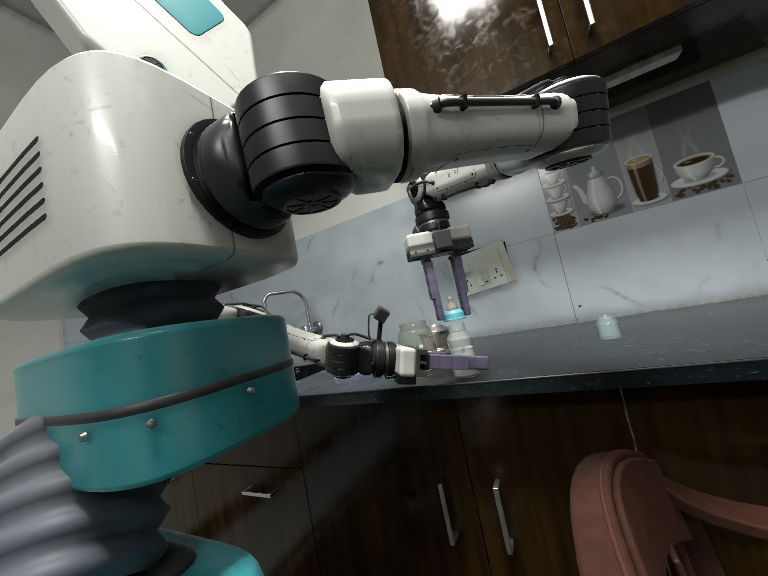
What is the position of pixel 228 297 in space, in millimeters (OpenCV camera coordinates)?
(-890, 54, 1753)

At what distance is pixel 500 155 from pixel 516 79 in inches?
23.99

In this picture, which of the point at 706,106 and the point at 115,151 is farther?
the point at 706,106

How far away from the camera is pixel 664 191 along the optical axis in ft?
2.903

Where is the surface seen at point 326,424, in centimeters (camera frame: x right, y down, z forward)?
(-14.7, 34.8, 78.2)

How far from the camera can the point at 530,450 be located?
1.865 feet

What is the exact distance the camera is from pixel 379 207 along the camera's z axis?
1.308 m

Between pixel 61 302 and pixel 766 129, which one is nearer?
pixel 61 302

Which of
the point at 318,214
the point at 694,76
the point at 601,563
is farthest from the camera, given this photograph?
the point at 318,214

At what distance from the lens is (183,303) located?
320 millimetres

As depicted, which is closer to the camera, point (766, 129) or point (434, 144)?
point (434, 144)

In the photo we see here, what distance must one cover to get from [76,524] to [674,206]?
1.308 m

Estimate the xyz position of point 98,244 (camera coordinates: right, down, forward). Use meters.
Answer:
(-0.201, -0.031, 0.216)

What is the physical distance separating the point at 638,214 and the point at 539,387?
2.475 feet

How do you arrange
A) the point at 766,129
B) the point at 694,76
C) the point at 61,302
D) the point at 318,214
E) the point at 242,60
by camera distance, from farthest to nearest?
the point at 318,214 > the point at 694,76 > the point at 766,129 > the point at 242,60 > the point at 61,302

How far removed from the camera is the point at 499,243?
1081mm

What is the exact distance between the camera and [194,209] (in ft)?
0.831

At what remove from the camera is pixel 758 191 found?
800 millimetres

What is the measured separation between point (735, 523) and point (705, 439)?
0.420ft

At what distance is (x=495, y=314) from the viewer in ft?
3.601

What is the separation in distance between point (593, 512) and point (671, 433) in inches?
13.90

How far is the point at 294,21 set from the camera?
1.511 meters

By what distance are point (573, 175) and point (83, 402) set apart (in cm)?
121.3
